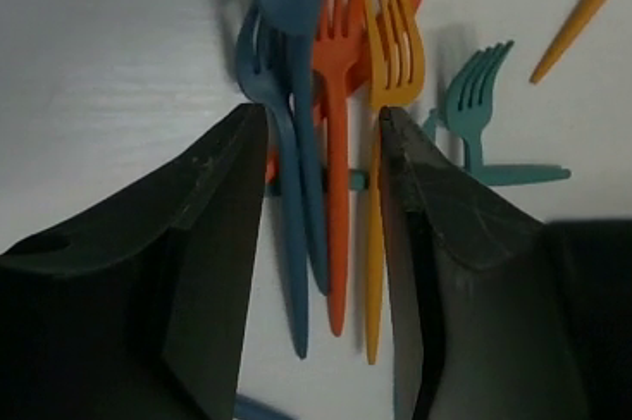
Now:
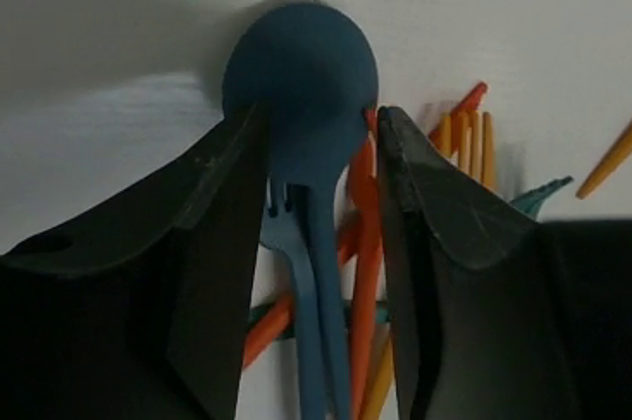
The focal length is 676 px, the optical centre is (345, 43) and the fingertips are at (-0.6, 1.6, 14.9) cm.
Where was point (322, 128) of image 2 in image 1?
out of view
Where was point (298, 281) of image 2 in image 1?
[281, 134]
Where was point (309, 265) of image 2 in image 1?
[287, 116]
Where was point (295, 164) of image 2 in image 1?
[268, 17]
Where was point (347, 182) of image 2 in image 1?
[316, 45]
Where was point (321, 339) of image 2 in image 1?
[302, 198]
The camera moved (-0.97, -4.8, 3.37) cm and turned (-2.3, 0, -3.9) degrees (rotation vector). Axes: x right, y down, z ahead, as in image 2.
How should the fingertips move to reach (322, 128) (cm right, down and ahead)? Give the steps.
Same point in image 1: out of view, so can't triangulate
Depth ~ 17.0 cm
Right of the camera = (x - centre x) * depth / focal length = (322 - 345) * 17.0 / 676 = -0.6 cm
Down from the camera = (y - centre y) * depth / focal length = (128 - 43) * 17.0 / 676 = 2.1 cm
From the fingertips = (right, down, depth) - fingertips = (-0.6, 2.1, 17.0) - (-0.6, 1.6, 14.9) = (0.0, 0.5, 2.1) cm
Between the fingers? no
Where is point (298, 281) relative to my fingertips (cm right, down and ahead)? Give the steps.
Same point in image 1: (281, 134)
Lens distortion: small
Without the rotation = (281, 134) rotated by (2.3, 0, 3.9) degrees = (276, 102)
Parallax in y = 102 - 281 = -179 px
Pixels from centre = 102 - 43 = 59 px
Depth = (focal length * move down - pixels from centre * move ahead) / parallax = (676 * (-4.8) - 59 * 3.37) / (-179) = (-3244.8 - 198.83) / (-179) = -3443.63 / (-179) = 19.2 cm
Right of the camera = (x - centre x) * depth / focal length = (298 - 345) * 19.2 / 676 = -1.3 cm
Down from the camera = (y - centre y) * depth / focal length = (281 - 43) * 19.2 / 676 = 6.8 cm
From the fingertips = (right, down, depth) - fingertips = (-1.3, 6.8, 19.2) - (-0.6, 1.6, 14.9) = (-0.7, 5.2, 4.3) cm
Between the fingers? no
